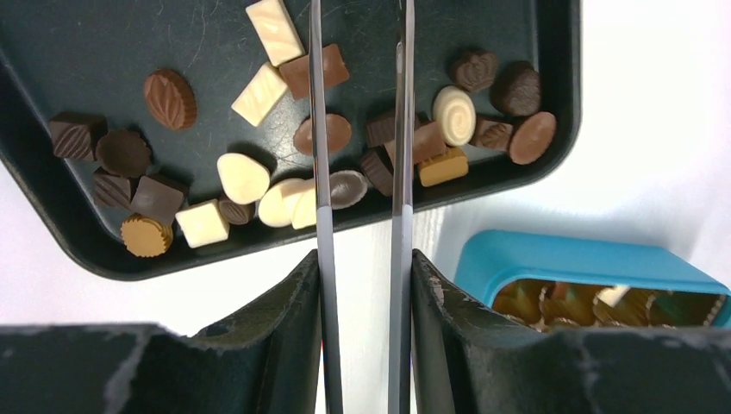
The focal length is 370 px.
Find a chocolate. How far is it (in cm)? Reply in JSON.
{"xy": [77, 129], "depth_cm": 21.9}
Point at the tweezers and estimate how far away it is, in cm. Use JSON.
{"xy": [399, 319], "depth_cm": 11.8}
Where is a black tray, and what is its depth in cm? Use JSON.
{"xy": [84, 47], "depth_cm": 21.5}
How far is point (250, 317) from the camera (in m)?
0.08
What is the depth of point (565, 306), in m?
0.28
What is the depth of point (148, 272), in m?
0.25
